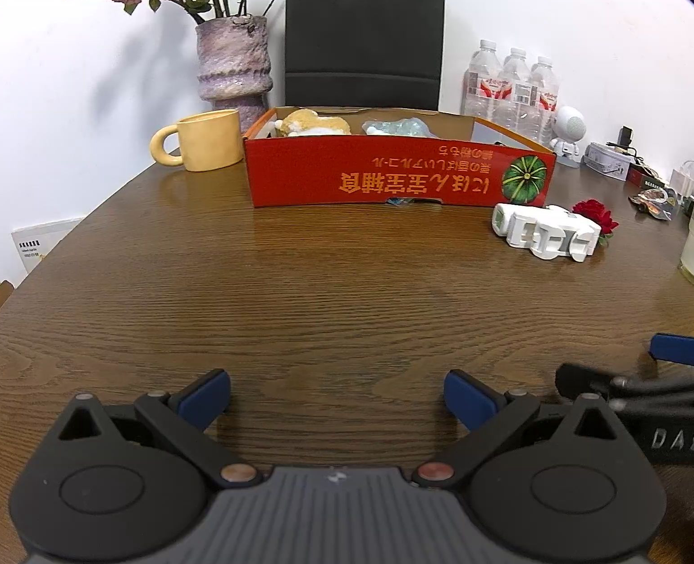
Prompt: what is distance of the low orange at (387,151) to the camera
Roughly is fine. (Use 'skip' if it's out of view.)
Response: skip

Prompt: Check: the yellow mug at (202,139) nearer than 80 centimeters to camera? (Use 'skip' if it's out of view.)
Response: Yes

